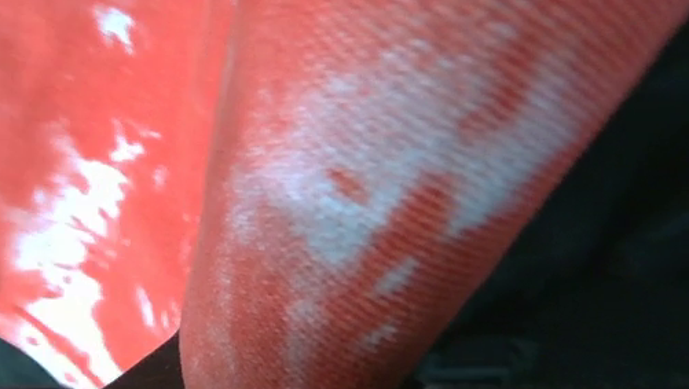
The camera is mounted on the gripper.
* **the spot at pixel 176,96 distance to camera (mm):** 176
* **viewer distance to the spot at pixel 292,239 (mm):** 64
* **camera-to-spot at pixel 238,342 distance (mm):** 68
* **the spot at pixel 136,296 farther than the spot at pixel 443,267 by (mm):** 124
